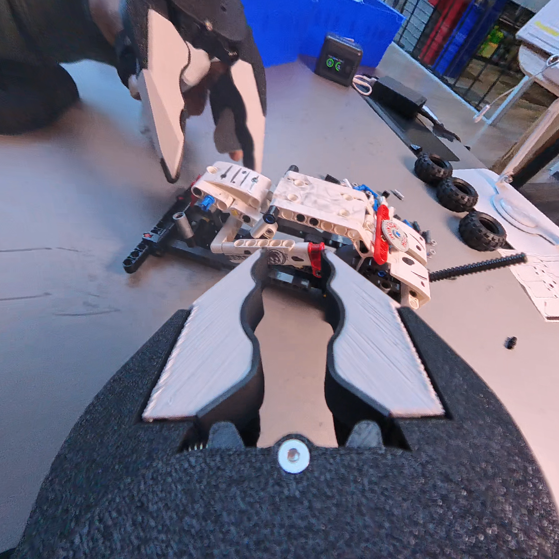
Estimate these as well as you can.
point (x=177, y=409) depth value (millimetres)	65
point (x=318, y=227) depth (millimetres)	153
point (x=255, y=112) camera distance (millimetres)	225
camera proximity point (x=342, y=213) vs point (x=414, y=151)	point (x=342, y=213)
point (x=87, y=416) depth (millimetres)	65
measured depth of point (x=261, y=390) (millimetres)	79
